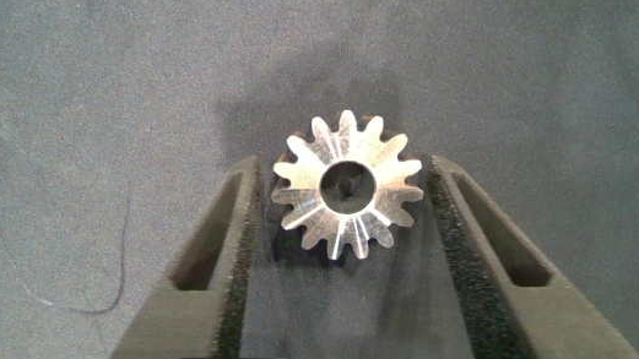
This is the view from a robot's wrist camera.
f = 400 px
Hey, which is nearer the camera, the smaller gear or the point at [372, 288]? The smaller gear.
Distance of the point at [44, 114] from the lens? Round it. 0.13 m.
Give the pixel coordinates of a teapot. I'd need a view that shows the teapot, and this one doesn't.
